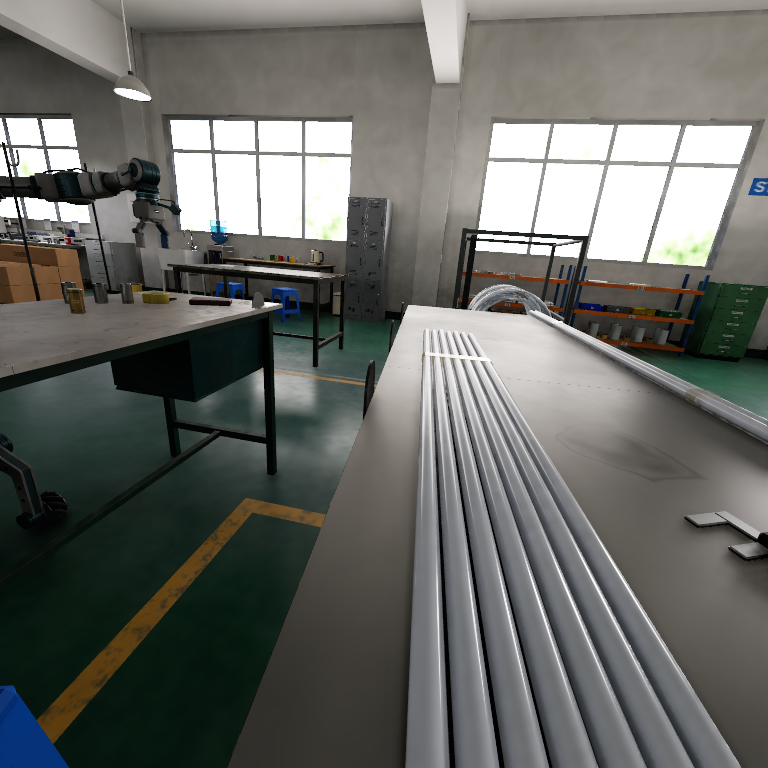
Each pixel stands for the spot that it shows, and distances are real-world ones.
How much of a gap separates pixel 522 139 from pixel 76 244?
10165 millimetres

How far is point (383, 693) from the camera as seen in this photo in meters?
0.198

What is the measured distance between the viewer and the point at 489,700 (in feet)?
0.603

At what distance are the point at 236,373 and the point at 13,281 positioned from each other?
5.209 m

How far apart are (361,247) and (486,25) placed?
10.569 ft

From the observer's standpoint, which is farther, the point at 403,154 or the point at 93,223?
the point at 93,223

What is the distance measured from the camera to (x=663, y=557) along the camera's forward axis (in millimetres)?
309

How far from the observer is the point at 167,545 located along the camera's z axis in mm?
1305

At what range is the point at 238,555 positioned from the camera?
1.285 meters

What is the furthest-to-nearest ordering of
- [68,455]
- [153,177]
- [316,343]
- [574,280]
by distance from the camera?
[316,343]
[574,280]
[68,455]
[153,177]

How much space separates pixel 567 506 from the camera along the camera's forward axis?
334 millimetres

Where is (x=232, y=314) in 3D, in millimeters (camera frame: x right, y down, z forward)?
(-503, -231, 1226)

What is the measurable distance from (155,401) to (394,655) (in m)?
2.699

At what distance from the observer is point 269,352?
1.551 metres

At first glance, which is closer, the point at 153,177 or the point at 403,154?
the point at 153,177

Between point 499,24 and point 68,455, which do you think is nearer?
point 68,455

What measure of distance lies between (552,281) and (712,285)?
205.1 centimetres

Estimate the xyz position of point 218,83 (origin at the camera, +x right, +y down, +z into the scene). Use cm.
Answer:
(-258.1, -468.6, 575.2)

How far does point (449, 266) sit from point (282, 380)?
3.873 meters

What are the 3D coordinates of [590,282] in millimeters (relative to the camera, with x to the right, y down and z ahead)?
(2811, -1382, 5022)

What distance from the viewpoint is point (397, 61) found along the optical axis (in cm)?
517.4

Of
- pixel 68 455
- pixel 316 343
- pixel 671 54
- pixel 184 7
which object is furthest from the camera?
pixel 184 7

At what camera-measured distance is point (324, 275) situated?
11.510ft
